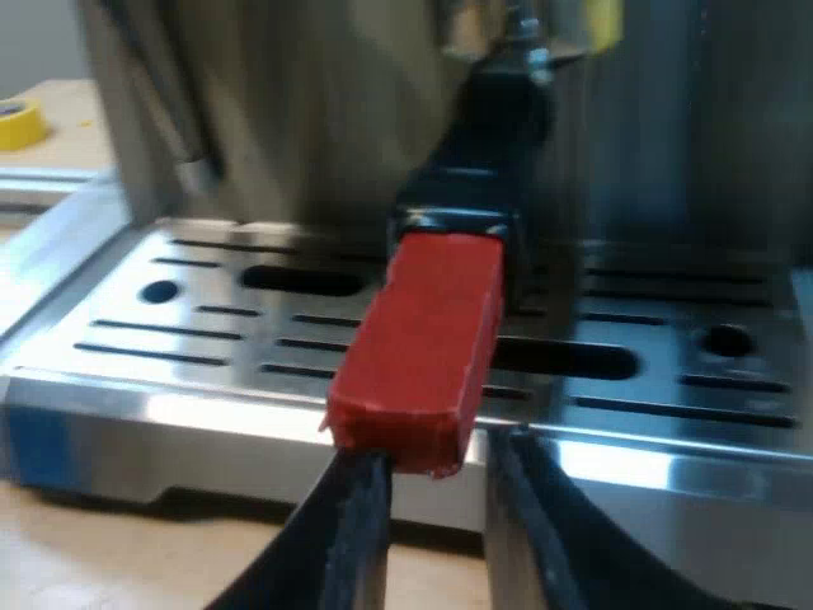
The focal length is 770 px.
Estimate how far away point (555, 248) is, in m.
0.33
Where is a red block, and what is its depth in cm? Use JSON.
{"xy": [404, 393], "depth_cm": 13.1}
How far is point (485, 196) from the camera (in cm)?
16.8
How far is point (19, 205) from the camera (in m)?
0.50
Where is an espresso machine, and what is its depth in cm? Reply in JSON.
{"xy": [187, 299], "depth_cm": 31.8}
